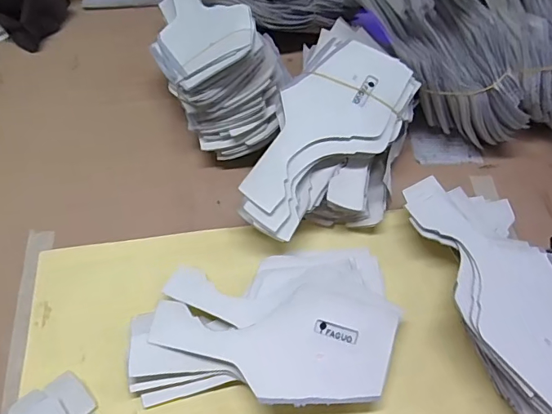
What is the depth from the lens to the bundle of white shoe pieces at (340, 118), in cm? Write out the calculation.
Edge pixels: (372, 40), (283, 242)
Physical size across the line of sight: about 21.5 cm
Size in the image = sqrt((372 - 283)^2 + (242 - 40)^2) = 221 px
Focal length: about 460 px
Depth = focal length * physical size / size in the image = 460 * 21.5 / 221 = 44.8 cm
